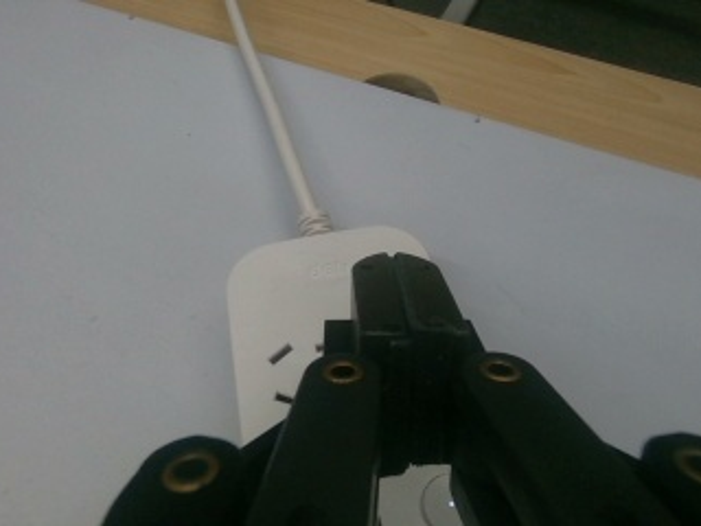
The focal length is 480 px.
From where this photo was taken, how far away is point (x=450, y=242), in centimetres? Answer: About 20.1 cm
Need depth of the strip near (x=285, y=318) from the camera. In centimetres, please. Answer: About 14.6 cm
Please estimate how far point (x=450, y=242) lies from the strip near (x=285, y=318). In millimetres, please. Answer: About 86 mm
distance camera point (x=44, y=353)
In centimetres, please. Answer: About 16.9 cm
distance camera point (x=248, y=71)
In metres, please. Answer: About 0.248 m
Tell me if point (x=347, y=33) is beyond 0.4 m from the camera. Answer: No
